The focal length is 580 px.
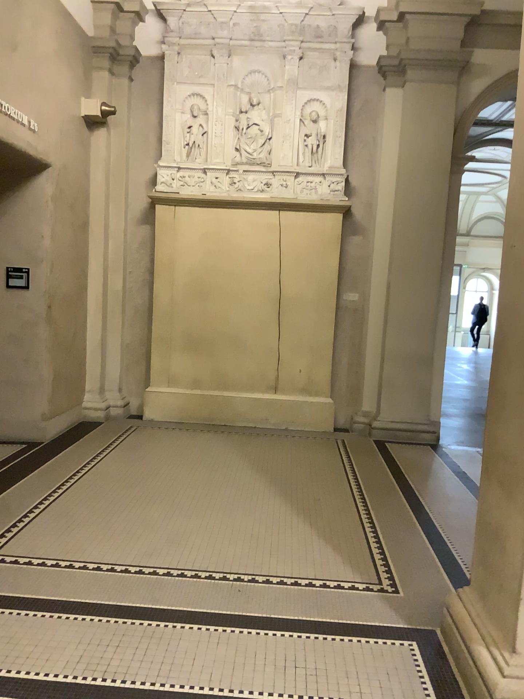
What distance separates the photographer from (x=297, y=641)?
2680 mm

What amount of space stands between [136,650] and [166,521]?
4.58 feet

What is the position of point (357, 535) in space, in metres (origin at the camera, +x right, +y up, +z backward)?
(0.65, -1.29, -3.89)

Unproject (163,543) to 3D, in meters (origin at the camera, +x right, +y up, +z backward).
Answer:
(-0.60, -1.25, -3.61)

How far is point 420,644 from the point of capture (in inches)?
106

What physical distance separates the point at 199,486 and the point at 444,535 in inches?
74.0

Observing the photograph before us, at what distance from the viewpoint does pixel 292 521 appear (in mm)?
4055

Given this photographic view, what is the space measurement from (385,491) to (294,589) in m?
1.76

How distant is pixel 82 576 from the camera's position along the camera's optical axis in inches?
124

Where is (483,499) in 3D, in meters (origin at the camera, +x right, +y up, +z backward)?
(1.00, -0.71, -2.63)

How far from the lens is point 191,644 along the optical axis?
2609 mm

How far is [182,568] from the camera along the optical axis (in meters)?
3.31

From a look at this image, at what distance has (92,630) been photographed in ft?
8.81

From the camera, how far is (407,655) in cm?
262

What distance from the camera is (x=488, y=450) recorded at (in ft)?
8.57
